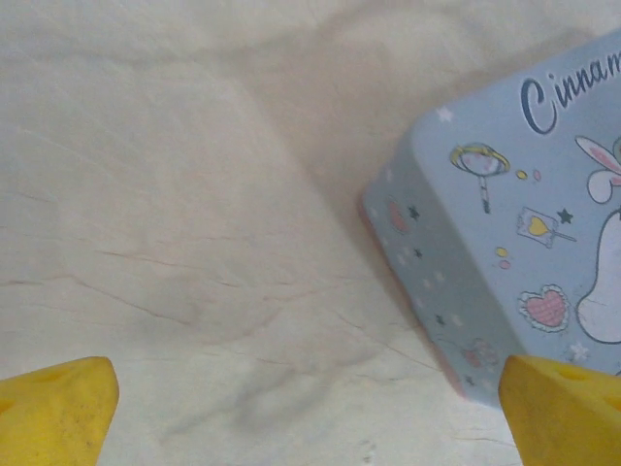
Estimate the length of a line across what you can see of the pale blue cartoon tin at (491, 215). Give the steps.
Actual size ≈ 13.1 cm
Edge pixels: (491, 85), (491, 404)
Apparent size = 404 - 85 = 319 px
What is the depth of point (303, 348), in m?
0.184
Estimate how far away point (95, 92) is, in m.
0.199
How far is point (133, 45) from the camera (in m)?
0.209
